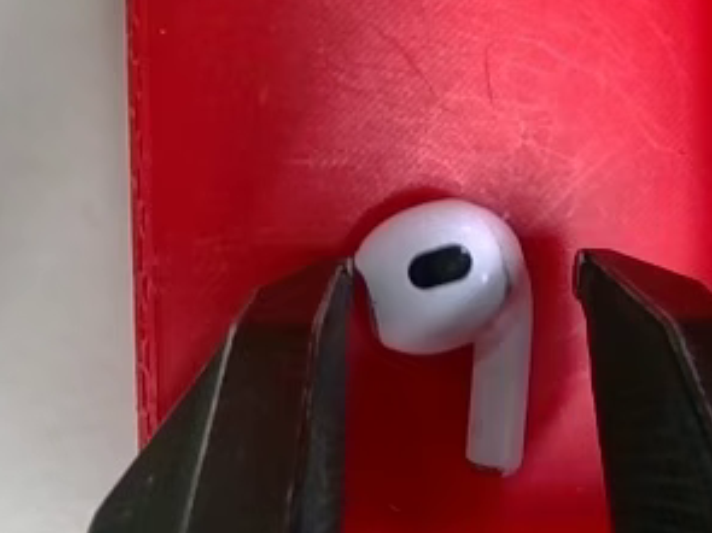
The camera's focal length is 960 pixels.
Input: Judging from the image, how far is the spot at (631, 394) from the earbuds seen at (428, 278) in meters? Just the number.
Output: 0.030
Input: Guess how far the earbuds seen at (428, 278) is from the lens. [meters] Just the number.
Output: 0.104
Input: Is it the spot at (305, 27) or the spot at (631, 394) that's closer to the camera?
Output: spot at (631, 394)
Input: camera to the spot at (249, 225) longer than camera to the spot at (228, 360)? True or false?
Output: True
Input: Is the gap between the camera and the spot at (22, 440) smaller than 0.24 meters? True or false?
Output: True
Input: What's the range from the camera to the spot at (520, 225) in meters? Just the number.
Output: 0.114
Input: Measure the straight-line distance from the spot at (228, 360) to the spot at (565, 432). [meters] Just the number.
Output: 0.056
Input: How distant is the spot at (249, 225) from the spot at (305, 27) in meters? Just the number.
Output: 0.024
